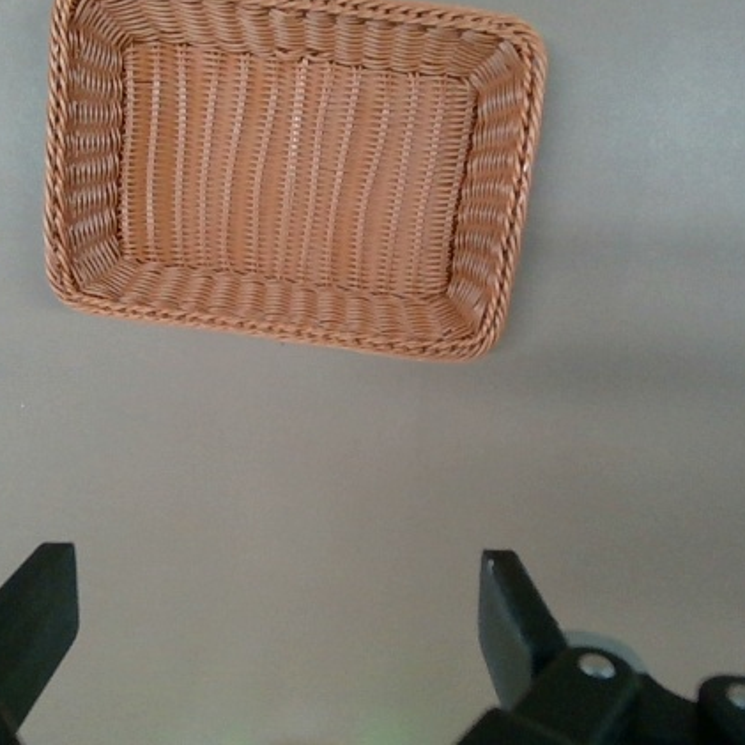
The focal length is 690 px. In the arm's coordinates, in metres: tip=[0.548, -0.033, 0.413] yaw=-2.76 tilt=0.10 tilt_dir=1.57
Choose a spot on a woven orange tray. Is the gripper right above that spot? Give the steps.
Woven orange tray: at (287, 161)
Spot straight below the gripper: (327, 321)
Gap right in the image ≈ -0.031 m
Gap up in the image ≈ 0.121 m
Image right, in the arm's axes = (cos(yaw), sin(yaw)) = (cos(-2.76), sin(-2.76)) = (-0.928, -0.372)
Image up, in the arm's axes = (-sin(yaw), cos(yaw)) = (0.372, -0.928)
Move = gap right × image right + gap up × image up = -0.031 × (-0.928, -0.372) + 0.121 × (0.372, -0.928) = (0.074, -0.101) m
Target = tip + move = (0.548, -0.033) + (0.074, -0.101) = (0.622, -0.134) m
Distance to move = √(0.074² + (-0.101)²) = 0.125 m
Lined up (within 0.02 m)? 0.125 ≥ 0.02, so no
